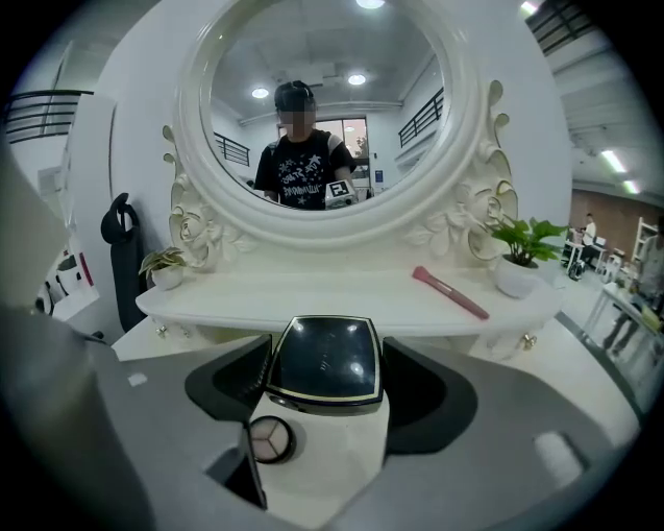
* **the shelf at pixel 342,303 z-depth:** 175 millimeters
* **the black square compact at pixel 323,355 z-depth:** 98 millimeters
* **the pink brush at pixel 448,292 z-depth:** 159 millimeters
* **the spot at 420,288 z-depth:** 188 millimeters
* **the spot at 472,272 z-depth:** 204 millimeters
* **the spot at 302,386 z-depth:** 83 millimeters
